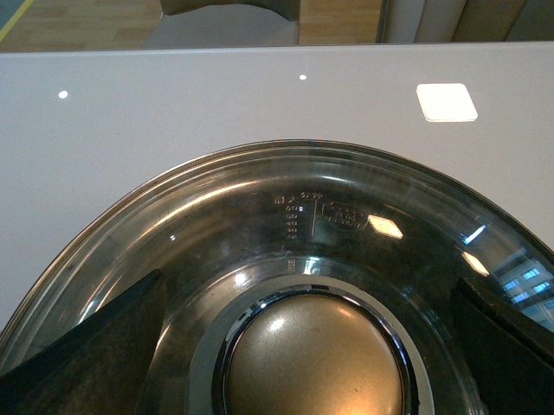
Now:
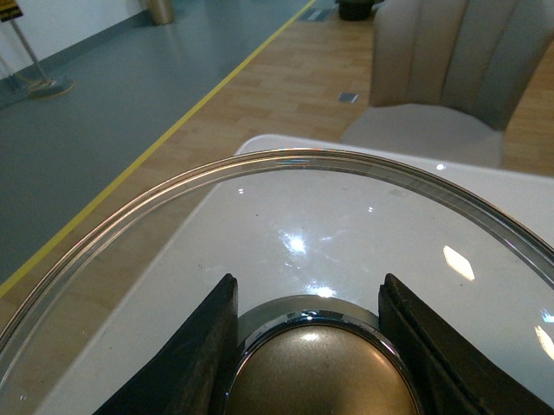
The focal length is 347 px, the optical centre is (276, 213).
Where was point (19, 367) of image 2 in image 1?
out of view
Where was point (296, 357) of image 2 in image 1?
moved
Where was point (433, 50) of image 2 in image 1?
out of view
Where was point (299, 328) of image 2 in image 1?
moved
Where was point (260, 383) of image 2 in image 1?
moved
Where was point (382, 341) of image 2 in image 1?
on the gripper
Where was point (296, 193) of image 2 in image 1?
out of view
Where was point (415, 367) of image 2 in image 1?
on the gripper
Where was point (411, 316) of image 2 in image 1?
on the gripper
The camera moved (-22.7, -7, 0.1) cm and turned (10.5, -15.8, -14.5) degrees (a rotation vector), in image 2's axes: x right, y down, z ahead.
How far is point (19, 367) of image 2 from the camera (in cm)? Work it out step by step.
Match in image 1: out of view, so can't triangulate
Depth by eye ≈ 12.8 cm
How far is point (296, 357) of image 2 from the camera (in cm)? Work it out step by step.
Match in image 1: it moved, so can't triangulate
Depth by eye ≈ 7.4 cm
